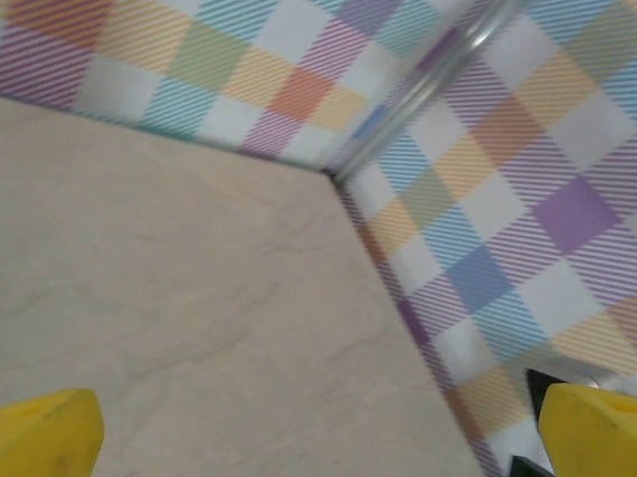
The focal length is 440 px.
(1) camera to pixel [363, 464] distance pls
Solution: around 502 mm
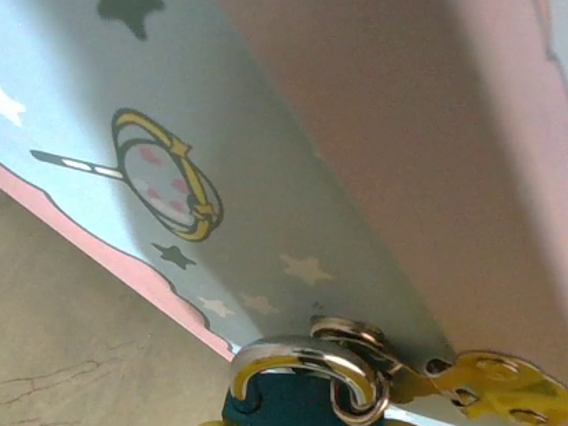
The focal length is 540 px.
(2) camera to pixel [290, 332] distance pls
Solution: around 83 mm
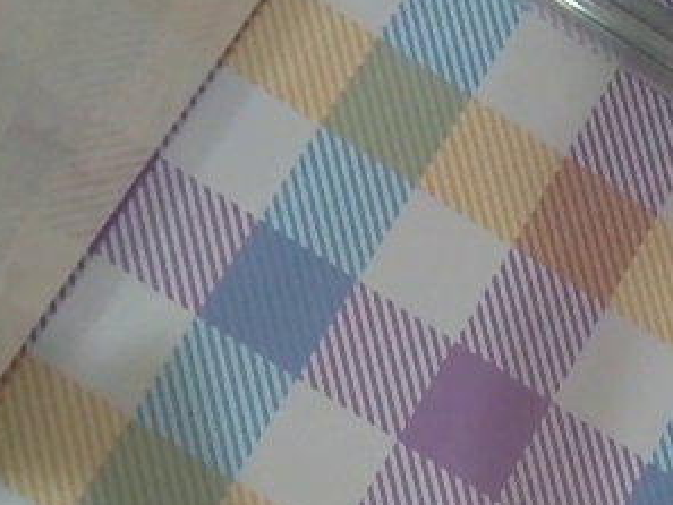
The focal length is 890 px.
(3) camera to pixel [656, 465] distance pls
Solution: around 675 mm
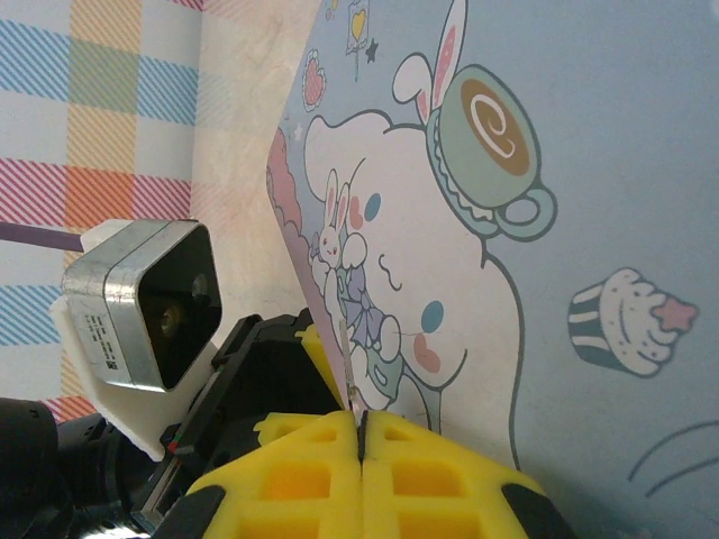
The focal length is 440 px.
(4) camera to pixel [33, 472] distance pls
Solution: around 153 mm
